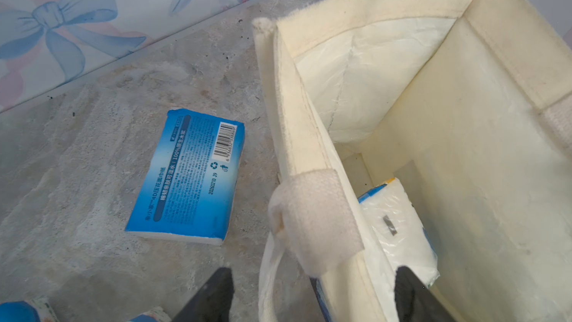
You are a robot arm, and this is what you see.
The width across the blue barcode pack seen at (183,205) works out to 4 in.
